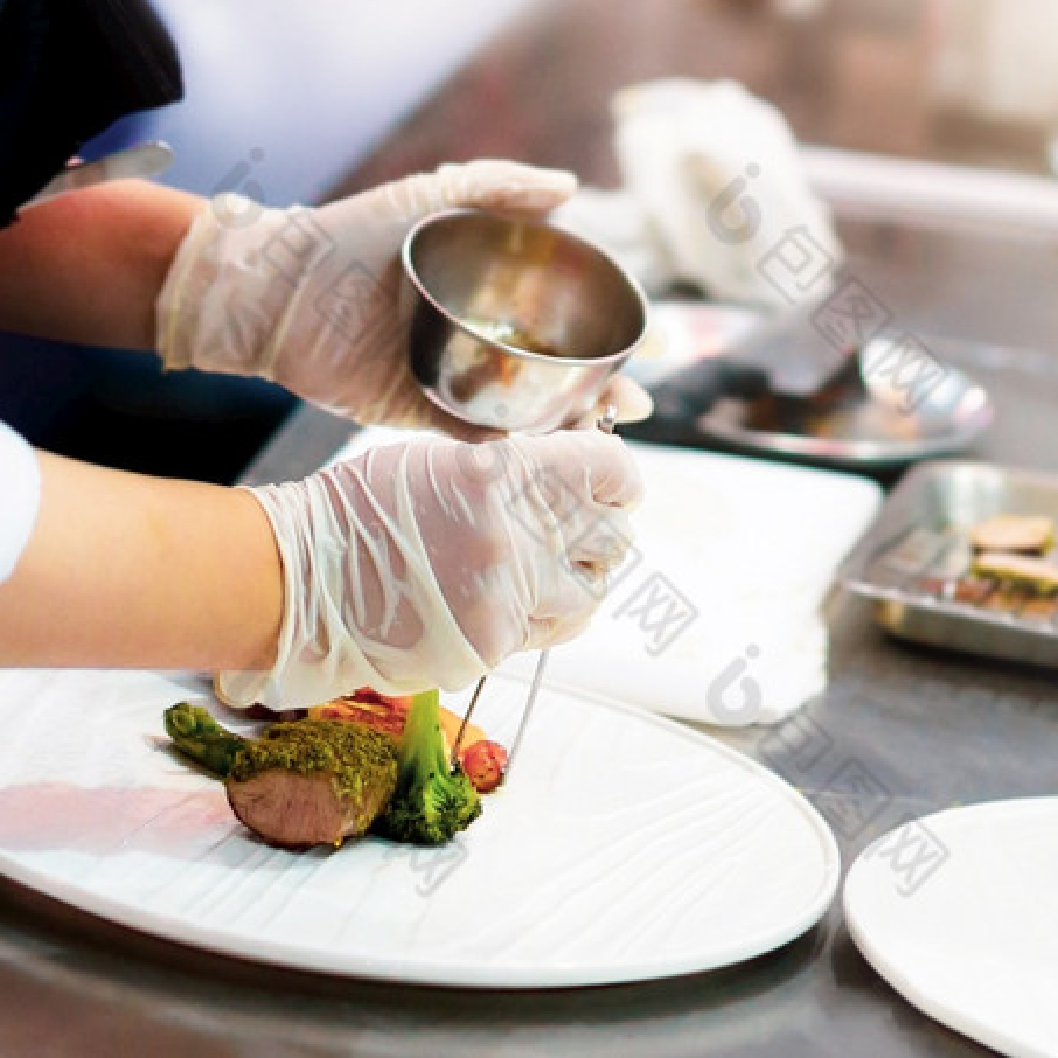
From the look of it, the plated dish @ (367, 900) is 32 inches from the camera.
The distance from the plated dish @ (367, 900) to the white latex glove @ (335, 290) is 11 inches.
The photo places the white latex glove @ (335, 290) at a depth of 40 inches.
